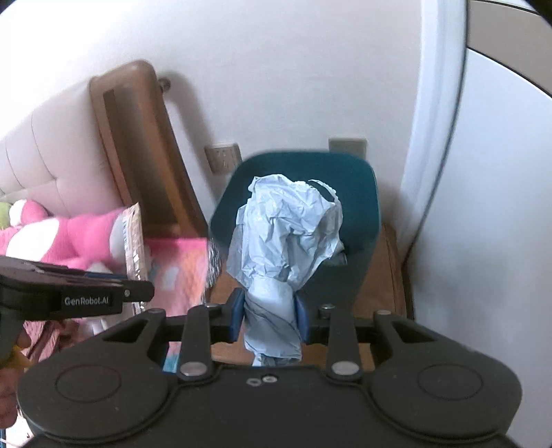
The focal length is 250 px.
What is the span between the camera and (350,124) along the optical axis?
49.5 centimetres

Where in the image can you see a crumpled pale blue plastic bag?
(286, 234)

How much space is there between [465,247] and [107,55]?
80.7 centimetres

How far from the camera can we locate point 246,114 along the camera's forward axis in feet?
1.69

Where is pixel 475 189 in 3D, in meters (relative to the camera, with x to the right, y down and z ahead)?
(0.302, -0.065, 0.268)

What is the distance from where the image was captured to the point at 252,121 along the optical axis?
52.8 cm

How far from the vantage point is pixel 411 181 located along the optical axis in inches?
20.19

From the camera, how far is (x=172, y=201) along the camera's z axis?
58.4cm

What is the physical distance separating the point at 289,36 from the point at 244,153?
0.30 m

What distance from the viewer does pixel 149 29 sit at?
14.35 inches

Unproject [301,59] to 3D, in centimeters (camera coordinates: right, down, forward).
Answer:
(7.1, -33.8, 40.5)

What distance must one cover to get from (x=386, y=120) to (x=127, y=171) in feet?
2.00

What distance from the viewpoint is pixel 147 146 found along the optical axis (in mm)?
510

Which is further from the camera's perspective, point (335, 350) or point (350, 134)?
point (350, 134)

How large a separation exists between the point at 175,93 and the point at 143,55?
0.409ft

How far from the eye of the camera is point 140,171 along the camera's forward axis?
21.99 inches

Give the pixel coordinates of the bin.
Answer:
[359, 193]

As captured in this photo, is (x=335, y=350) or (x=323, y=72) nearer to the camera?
(x=335, y=350)

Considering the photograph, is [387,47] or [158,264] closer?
[387,47]
